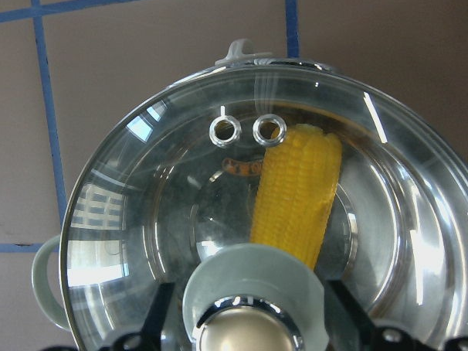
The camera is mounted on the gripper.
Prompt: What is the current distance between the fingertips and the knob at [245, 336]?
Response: 2.0 cm

